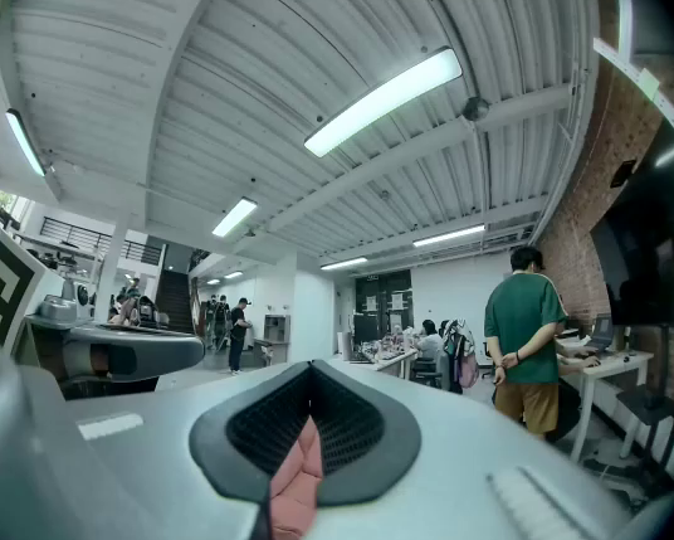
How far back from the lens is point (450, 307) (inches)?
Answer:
Approximately 159.3 in.
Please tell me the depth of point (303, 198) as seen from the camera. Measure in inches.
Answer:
It's 99.2 in away.
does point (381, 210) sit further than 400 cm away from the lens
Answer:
no
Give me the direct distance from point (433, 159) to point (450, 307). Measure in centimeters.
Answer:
It's about 335.5 cm.
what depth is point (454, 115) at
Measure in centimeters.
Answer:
Approximately 132.2 cm.
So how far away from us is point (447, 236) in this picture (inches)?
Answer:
112.3 in or so.
